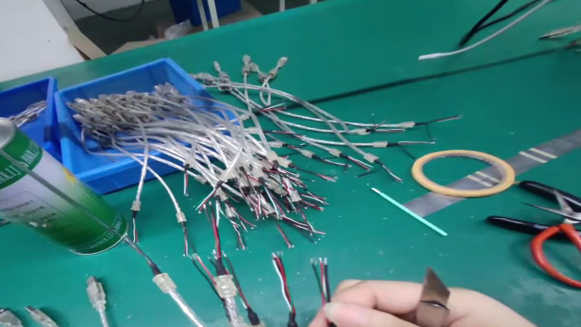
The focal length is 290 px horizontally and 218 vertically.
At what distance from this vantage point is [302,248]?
0.948 feet

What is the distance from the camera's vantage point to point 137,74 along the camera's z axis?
58.4 centimetres

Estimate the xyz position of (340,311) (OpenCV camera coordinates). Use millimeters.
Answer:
(24, 90, 124)

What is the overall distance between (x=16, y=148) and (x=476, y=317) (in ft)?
0.99

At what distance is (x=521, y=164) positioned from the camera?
408 mm

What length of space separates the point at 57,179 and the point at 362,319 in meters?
0.26

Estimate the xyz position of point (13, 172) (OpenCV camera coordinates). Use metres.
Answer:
(-0.203, 0.003, 0.174)

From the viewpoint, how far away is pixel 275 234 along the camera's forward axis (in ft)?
0.99

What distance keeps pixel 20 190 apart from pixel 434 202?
0.40 m

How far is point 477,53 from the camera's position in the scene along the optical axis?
0.67m

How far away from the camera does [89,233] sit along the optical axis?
0.25 meters

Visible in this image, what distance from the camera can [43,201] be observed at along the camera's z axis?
19.8 centimetres

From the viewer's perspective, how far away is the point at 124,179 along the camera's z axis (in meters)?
0.36

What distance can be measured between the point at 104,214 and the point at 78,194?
2.01 inches

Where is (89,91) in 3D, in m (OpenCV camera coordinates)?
(-0.400, -0.193, 0.553)

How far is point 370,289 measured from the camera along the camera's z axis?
139 millimetres
